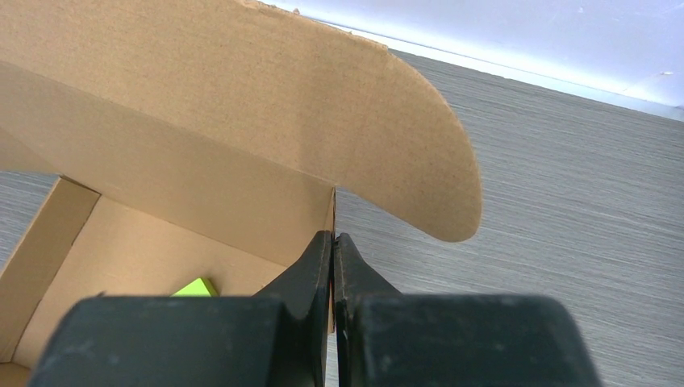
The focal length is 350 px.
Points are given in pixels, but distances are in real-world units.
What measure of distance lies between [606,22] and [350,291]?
17.41 inches

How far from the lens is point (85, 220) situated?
14.34 inches

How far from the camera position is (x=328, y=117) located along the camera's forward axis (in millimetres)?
103

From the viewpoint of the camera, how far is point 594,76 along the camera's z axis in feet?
1.412

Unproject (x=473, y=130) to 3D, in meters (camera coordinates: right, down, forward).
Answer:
(0.163, -0.081, 0.418)

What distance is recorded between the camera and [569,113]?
42.9 centimetres

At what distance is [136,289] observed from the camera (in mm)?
354

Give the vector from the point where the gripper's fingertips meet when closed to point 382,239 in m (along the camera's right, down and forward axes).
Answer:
(0.052, 0.028, 0.231)

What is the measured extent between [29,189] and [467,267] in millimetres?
485

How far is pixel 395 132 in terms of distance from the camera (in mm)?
100

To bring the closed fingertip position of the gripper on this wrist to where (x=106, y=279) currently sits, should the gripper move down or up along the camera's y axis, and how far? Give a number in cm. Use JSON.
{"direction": "down", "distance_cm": 6.6}

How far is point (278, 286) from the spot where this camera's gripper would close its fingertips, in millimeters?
63

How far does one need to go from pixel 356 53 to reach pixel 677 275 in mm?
491

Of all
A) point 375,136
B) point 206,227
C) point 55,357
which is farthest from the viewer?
point 206,227

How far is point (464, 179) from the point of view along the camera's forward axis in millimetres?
105

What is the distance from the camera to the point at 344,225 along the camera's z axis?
15.08 inches

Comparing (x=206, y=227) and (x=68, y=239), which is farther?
(x=68, y=239)

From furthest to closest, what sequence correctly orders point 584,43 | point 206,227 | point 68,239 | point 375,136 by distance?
1. point 584,43
2. point 68,239
3. point 206,227
4. point 375,136

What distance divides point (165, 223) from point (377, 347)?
0.389 metres

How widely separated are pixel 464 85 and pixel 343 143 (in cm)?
38.0

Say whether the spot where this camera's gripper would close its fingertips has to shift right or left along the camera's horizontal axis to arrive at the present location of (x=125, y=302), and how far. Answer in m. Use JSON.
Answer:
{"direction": "left", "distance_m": 0.018}

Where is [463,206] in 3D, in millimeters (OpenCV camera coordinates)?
(40, 3, 112)

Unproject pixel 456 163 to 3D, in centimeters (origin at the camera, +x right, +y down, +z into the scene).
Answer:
(3.5, -1.0, 10.2)

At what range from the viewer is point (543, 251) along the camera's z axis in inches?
15.13

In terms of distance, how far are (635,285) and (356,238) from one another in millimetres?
310

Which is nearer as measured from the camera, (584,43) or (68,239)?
(68,239)

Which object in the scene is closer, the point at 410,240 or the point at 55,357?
the point at 55,357
